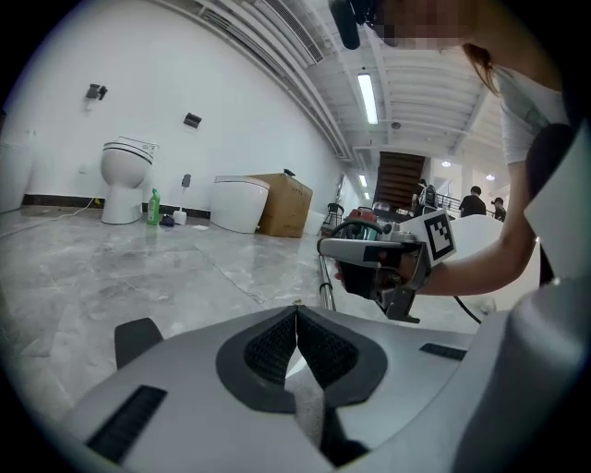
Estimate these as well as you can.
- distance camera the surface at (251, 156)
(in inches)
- The camera is 72 in from the surface at (251, 156).
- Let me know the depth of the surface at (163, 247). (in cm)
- Maybe 45 cm.
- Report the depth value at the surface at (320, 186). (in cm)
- 371 cm or so.
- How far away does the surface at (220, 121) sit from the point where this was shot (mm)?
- 1292 mm, roughly.
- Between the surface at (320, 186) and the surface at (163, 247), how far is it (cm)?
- I'd say 382 cm.
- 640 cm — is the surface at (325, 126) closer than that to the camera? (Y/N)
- Y
